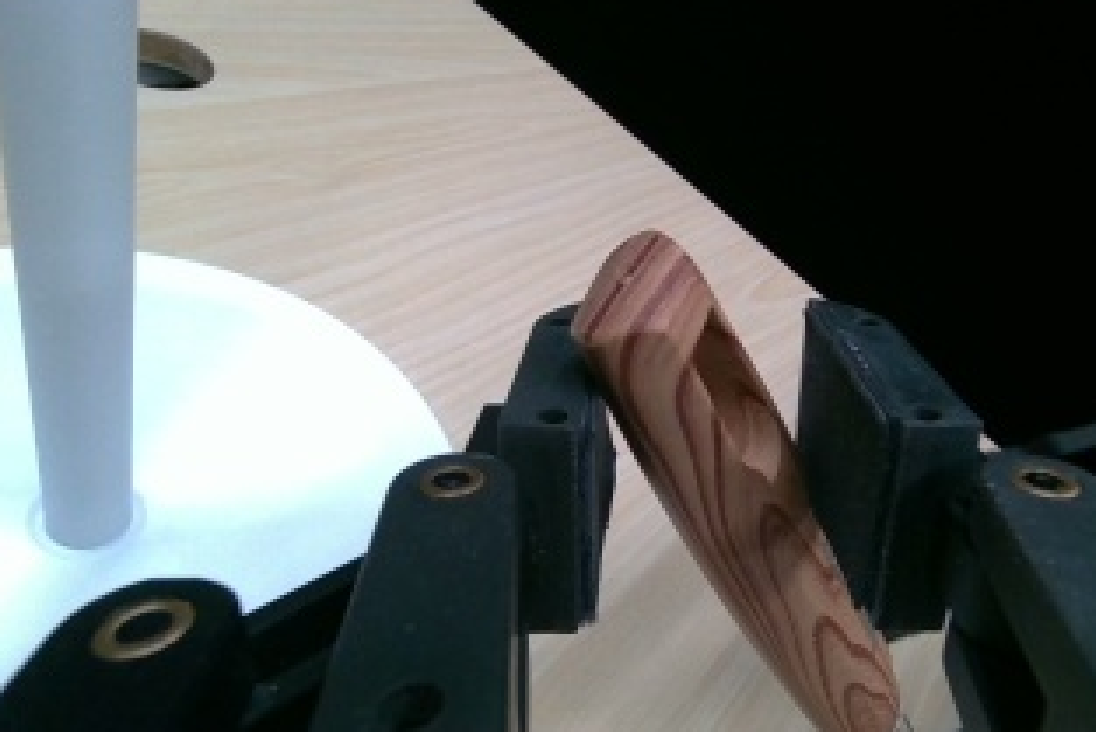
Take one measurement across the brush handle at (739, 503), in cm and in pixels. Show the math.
Actual size ~ 1.9 cm
Edge pixels: (683, 535), (799, 470)
Apparent size = sqrt((799 - 683)**2 + (535 - 470)**2) = 133 px
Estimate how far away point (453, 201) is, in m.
0.38
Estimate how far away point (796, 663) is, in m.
0.12
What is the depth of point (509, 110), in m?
0.47
